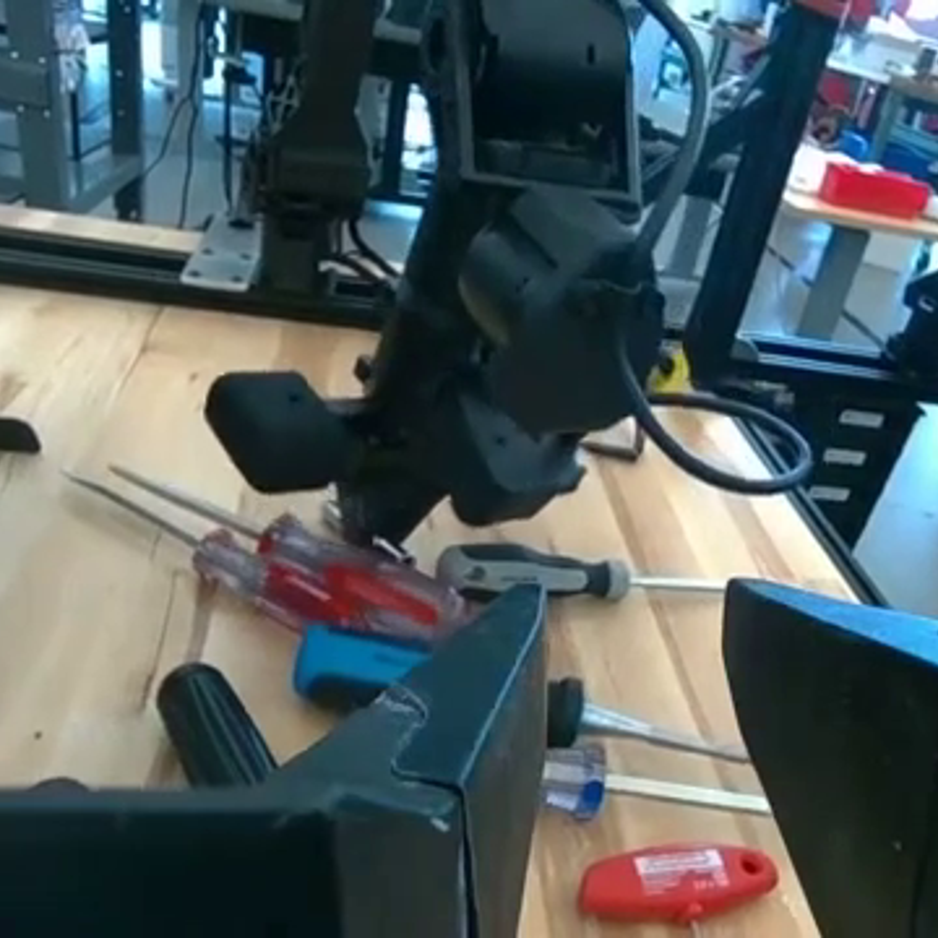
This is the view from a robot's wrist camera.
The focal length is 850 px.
What's the approach-axis offset to the ribbed black handle @ column 212, row 730 from the fingertips in m? Just the number. Answer: 0.161
to point at the ribbed black handle @ column 212, row 730 how must the gripper move in left right and up down
(in m) Just the number. Use signs: + is right and down. Answer: (-0.140, 0.137)
Ignoring left-right and up-down, how far ahead of the fingers along the tool axis is the blue handle @ column 353, row 663 in m? Just the number. Answer: 0.213
How far away from the fingertips is the black-handled screwdriver @ column 480, row 569 in m? Just the number. Answer: 0.324
Which side would I find the blue handle @ column 353, row 663 on relative to my fingers, left or right? Answer: left
